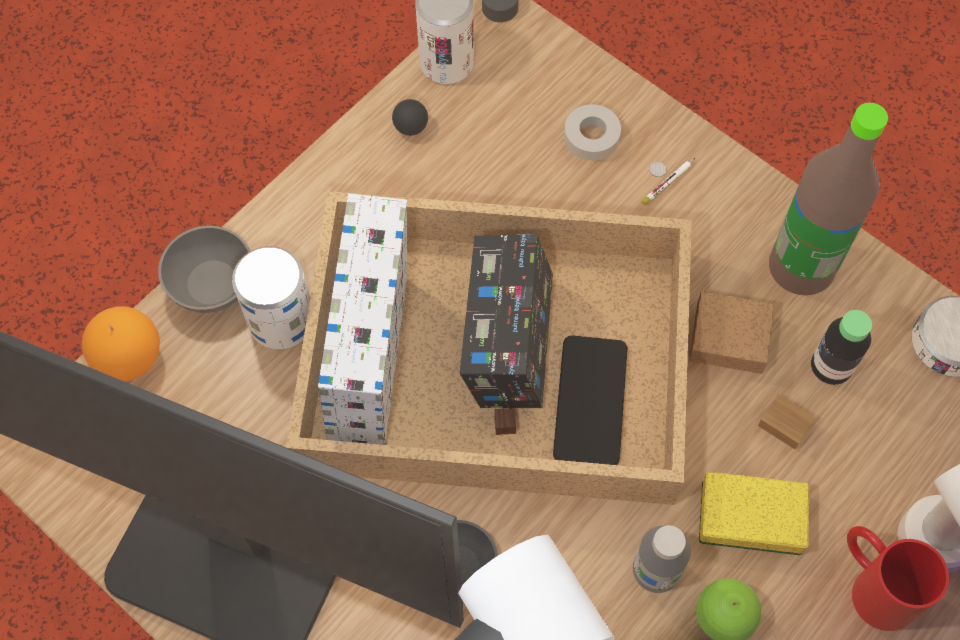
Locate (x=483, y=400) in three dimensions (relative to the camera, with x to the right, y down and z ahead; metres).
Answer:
(0.004, 0.085, 1.420)

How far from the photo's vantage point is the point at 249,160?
2.36 m

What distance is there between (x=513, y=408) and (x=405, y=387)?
0.12 metres

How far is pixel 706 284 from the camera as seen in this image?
4.944ft

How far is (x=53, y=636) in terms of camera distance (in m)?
2.00

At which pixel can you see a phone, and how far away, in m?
(590,400), 1.436 m

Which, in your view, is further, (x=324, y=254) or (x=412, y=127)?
(x=412, y=127)

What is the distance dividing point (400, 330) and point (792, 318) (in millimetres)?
436

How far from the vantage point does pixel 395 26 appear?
97.56 inches

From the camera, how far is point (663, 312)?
148.9 centimetres

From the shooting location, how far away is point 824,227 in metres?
1.36

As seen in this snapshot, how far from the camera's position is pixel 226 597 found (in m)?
1.35

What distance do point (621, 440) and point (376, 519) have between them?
50.0cm

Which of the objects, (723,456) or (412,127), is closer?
(723,456)

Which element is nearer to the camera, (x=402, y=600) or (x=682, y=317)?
(x=402, y=600)

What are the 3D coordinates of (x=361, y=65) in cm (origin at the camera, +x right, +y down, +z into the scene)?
(-21.6, -46.5, 244.1)

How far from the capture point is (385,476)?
1.40 metres

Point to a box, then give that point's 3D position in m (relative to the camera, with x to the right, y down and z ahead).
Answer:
(365, 320), at (-0.110, 0.000, 1.289)

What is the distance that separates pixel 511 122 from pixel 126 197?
3.202 feet
